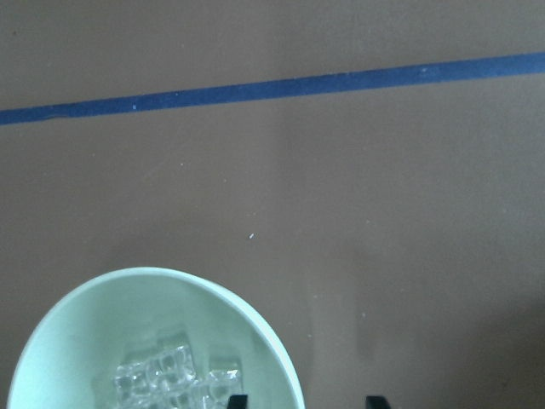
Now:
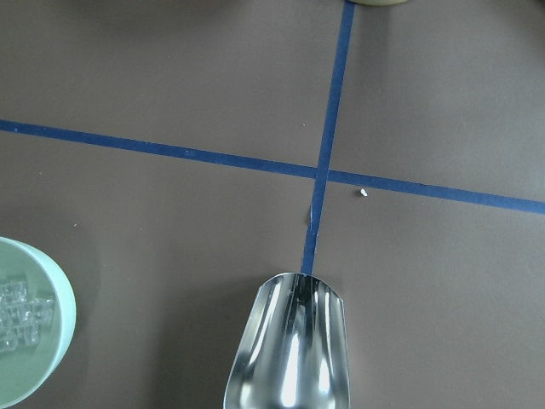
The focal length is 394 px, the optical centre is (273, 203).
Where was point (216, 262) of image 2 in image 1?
[532, 255]
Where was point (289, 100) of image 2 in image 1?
out of view
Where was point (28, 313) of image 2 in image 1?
[206, 400]
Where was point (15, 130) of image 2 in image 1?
[134, 108]
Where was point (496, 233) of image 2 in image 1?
out of view
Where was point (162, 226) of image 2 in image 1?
[406, 209]
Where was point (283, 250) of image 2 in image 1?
out of view
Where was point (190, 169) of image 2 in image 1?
[436, 99]
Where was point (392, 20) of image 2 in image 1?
out of view
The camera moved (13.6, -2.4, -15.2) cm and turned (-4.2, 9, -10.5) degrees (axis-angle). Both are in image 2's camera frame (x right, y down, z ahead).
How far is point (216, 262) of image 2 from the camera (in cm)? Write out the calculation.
Same point in image 1: (532, 255)
Lens distortion: small
Without the rotation = (532, 255) rotated by (4.2, -9, 10.5) degrees = (440, 260)
Shift in x = 440 − 216 = 224 px
Pixels from centre = 440 − 273 = 167 px
Depth = (focal length × move right − pixels from centre × move ahead) / shift = (394 × 13.6 − 167 × (-15.2)) / 224 = (5358.4 − (-2538.4)) / 224 = 7896.8 / 224 = 35.3 cm
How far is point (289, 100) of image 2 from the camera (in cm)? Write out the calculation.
Same point in image 1: out of view, so can't triangulate
Depth by eye ≈ 35.6 cm
